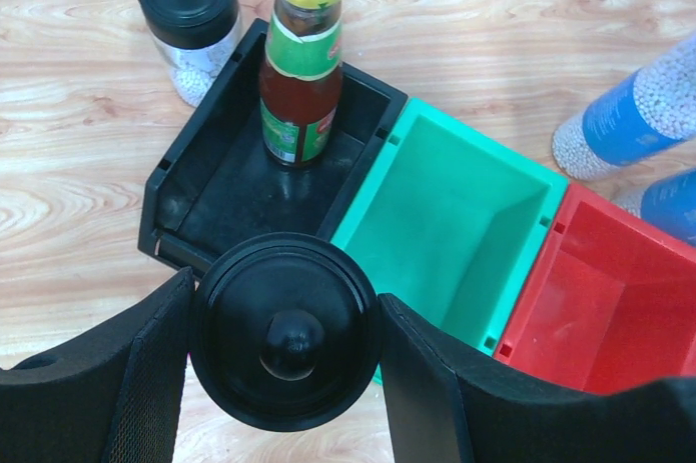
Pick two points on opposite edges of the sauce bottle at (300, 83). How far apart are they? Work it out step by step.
Physical span ≈ 4.8 cm
Edge pixels: (259, 83), (340, 83)
Span in pixels = 340 − 259 = 81 px
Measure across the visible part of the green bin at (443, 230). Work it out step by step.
Physical span ≈ 12.0 cm
Edge pixels: (365, 180), (530, 268)
Span in pixels = √((530 − 365)² + (268 − 180)²) = 187 px
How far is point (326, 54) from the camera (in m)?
0.222
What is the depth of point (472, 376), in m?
0.073
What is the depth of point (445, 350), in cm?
8.7
